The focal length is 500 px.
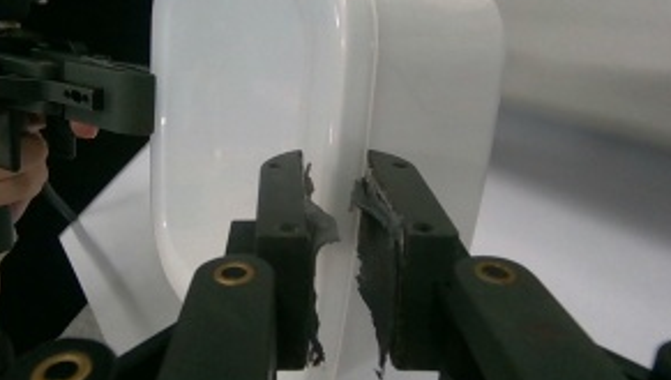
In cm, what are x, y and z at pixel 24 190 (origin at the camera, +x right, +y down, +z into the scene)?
(-15.6, 0.0, 23.8)

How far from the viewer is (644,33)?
275 mm

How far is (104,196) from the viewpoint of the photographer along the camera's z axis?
1.608 ft

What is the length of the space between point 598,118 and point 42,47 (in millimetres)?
274

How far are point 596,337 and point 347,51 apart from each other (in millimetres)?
187

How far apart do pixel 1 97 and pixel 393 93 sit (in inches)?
5.94

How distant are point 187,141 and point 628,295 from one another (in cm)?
19.4

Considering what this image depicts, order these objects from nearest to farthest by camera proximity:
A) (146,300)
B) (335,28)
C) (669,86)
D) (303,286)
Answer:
(303,286) < (335,28) < (669,86) < (146,300)

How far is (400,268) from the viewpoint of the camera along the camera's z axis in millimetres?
78

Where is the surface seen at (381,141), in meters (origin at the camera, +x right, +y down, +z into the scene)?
(0.011, -0.012, 0.120)

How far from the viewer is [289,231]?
7.7 centimetres

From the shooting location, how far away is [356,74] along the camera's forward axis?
99 mm

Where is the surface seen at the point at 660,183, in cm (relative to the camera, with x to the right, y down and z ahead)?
(14.9, -0.4, 24.4)

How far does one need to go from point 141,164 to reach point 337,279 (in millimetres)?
437

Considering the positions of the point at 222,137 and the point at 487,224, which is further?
the point at 487,224

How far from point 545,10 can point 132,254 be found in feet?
1.18

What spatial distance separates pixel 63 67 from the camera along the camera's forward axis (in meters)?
0.19

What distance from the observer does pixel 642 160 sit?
254 millimetres

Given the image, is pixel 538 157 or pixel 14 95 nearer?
pixel 14 95

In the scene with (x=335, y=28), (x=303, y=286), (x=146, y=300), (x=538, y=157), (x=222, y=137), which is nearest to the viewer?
(x=303, y=286)

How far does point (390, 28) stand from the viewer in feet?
0.37

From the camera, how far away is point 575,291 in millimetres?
237

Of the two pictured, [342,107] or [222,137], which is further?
[222,137]
